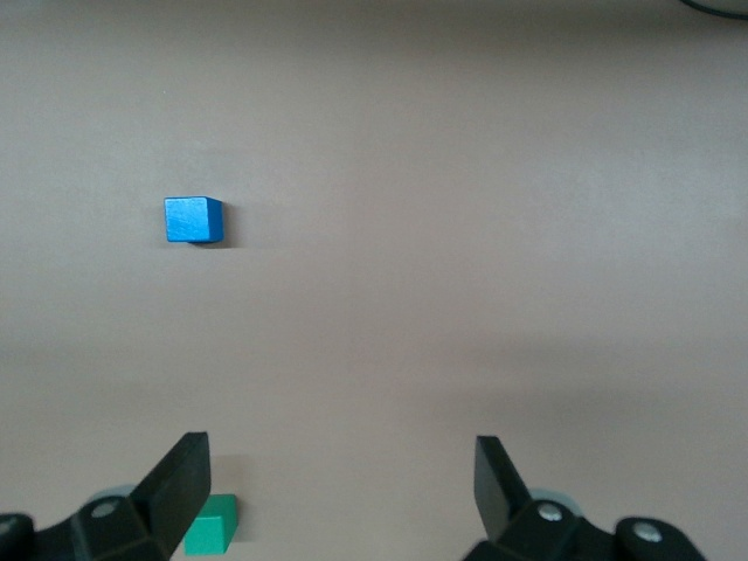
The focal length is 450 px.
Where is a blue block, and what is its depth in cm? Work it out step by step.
Pixel: (193, 216)
Edge pixels: (166, 221), (222, 218)
Span in the image = sqrt((222 - 166)^2 + (221 - 218)^2) = 56 px
Physical span: about 6.1 cm
Depth = focal length * physical span / span in the image = 450 * 6.1 / 56 = 49.0 cm
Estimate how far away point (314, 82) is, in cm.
54.1
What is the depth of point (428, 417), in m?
0.578
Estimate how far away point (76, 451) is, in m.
0.574
